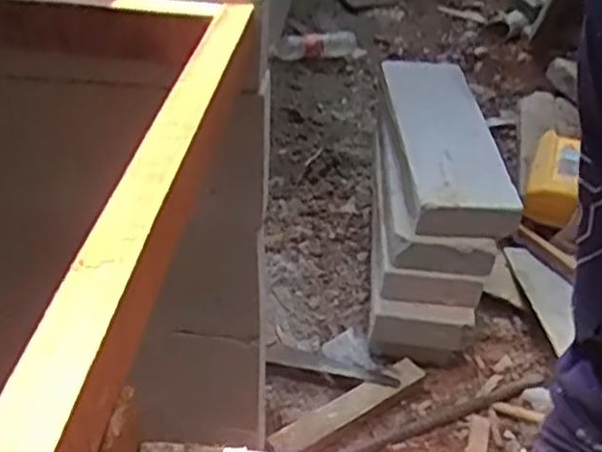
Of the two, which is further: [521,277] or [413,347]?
[521,277]

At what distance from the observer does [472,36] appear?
99.74 inches

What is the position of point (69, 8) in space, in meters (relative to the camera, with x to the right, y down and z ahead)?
(-0.235, -0.221, 0.766)

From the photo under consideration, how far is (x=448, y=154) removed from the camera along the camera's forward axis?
146.7 cm

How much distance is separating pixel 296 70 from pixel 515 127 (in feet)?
2.165

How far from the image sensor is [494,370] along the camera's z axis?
1515 mm

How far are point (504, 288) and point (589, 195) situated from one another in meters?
1.355

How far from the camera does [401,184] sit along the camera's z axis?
149.0 centimetres

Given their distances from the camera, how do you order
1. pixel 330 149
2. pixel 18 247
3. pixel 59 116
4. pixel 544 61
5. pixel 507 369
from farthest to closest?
pixel 544 61
pixel 330 149
pixel 507 369
pixel 18 247
pixel 59 116

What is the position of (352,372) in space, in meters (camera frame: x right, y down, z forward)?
(0.100, 0.282, 1.477)

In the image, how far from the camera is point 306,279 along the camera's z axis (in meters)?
1.678

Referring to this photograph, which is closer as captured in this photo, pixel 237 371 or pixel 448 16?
pixel 237 371

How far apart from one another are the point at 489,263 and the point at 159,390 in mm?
681

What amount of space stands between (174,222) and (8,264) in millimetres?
738

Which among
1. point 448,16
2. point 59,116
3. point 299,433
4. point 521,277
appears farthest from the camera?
point 448,16

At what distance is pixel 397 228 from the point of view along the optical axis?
1.398 metres

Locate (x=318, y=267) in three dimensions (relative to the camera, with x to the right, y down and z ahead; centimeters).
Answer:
(3.9, 9.4, 171.5)

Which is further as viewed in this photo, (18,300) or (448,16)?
(448,16)

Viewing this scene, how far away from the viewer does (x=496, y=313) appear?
1.632 metres

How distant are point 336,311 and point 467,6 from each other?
152.3cm

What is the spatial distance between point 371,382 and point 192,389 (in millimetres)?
460

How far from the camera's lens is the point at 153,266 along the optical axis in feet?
1.552

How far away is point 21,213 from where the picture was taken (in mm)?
1103
